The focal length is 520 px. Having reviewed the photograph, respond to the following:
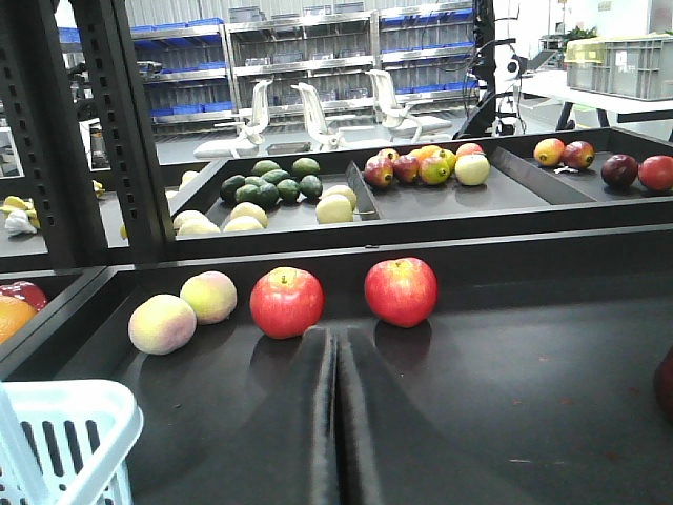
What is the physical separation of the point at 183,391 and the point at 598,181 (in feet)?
3.63

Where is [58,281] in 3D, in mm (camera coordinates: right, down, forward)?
(-429, 68, 824)

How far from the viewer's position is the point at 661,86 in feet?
6.66

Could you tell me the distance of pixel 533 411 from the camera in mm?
528

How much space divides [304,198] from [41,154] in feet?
2.22

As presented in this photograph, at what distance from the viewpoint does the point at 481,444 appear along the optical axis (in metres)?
0.49

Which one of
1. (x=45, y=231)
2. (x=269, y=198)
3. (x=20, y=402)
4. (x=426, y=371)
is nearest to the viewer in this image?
(x=20, y=402)

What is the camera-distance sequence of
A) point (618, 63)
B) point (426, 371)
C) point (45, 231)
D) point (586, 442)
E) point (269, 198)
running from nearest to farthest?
point (586, 442)
point (426, 371)
point (45, 231)
point (269, 198)
point (618, 63)

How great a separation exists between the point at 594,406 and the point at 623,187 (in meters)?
0.83

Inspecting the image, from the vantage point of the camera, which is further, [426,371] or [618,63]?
[618,63]

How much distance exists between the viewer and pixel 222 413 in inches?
22.62

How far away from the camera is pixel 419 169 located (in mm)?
1385

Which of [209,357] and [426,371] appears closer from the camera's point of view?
[426,371]

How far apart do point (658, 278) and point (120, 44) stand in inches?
33.83

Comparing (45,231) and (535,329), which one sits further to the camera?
(45,231)

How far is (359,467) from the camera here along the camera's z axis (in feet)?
0.23

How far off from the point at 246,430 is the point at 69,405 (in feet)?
1.13

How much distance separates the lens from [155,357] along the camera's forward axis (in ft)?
2.28

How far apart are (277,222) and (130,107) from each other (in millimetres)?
458

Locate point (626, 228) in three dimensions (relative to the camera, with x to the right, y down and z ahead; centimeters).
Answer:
(44.3, -1.4, 79.2)

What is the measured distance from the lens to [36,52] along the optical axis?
76.8cm

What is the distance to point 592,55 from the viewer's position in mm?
2347

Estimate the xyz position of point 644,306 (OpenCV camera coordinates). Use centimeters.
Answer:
(41.9, 9.3, 70.5)
